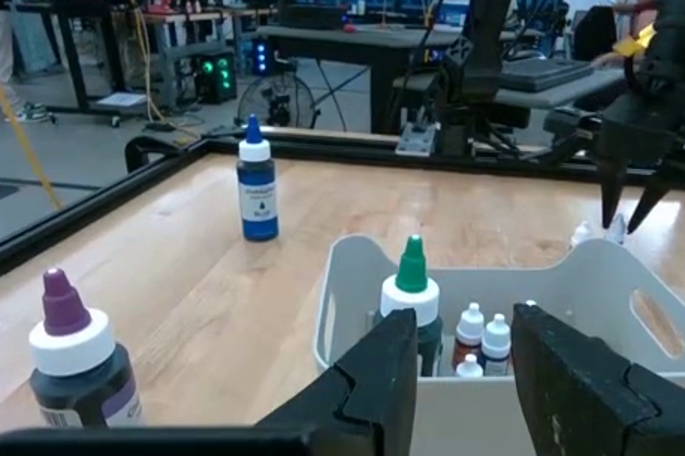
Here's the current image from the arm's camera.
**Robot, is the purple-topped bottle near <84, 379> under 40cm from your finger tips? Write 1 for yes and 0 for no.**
1

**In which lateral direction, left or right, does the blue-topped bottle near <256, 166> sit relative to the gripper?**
left

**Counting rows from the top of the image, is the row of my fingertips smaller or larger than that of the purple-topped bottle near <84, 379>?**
smaller

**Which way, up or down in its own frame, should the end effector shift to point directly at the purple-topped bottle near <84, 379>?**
down

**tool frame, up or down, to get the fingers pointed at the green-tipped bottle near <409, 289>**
down

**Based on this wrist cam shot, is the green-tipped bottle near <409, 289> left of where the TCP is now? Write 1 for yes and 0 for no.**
1

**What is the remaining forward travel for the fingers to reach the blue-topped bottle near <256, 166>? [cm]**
32.8cm

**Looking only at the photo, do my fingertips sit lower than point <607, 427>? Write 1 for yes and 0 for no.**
0

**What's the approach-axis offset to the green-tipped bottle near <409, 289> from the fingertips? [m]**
0.122m

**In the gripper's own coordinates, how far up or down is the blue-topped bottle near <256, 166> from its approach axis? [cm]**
3.6cm down

